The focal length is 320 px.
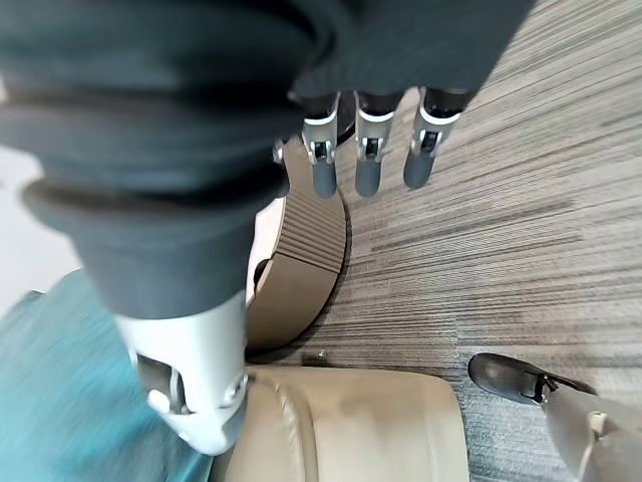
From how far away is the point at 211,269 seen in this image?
2.77 inches

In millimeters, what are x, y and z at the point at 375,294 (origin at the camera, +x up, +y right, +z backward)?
(-87, 156, -705)

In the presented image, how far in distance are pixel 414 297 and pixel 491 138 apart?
0.354 m

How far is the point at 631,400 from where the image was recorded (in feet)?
1.422

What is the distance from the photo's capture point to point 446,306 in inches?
24.02

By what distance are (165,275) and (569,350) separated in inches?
24.71

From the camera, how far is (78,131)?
0.043m

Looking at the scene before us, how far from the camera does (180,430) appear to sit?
12.9 centimetres

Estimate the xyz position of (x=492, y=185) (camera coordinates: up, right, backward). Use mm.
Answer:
(136, 360, -612)

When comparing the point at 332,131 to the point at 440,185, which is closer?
the point at 332,131

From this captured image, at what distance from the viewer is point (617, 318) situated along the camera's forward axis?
46.4cm

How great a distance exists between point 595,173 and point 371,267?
1.377 ft

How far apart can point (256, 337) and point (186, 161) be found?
2.286 feet

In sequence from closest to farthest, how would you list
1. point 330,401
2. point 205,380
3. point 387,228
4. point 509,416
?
1. point 205,380
2. point 330,401
3. point 509,416
4. point 387,228

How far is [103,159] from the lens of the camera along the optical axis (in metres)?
0.045

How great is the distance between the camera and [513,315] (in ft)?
1.786

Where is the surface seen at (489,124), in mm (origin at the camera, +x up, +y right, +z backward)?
(268, 373, -646)

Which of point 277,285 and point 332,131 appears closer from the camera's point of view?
point 332,131

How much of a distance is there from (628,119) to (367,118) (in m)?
0.650

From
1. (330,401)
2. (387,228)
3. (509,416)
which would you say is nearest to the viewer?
(330,401)

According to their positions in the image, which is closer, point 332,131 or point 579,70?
point 332,131

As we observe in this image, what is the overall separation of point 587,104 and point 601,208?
19.2 centimetres

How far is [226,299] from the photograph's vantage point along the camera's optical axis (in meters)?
0.089
